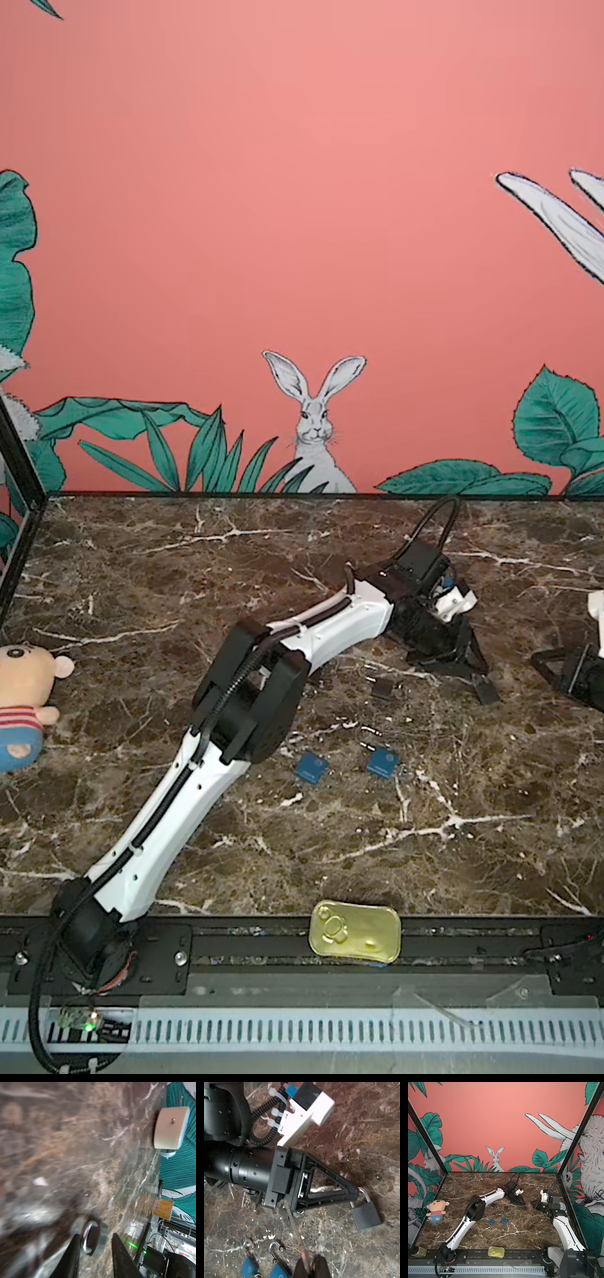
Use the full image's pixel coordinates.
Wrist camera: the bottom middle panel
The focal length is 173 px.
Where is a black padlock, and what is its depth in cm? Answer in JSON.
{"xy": [366, 1213], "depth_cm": 21.9}
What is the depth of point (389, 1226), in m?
0.210
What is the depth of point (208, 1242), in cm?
53.8
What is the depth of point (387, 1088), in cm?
24.4
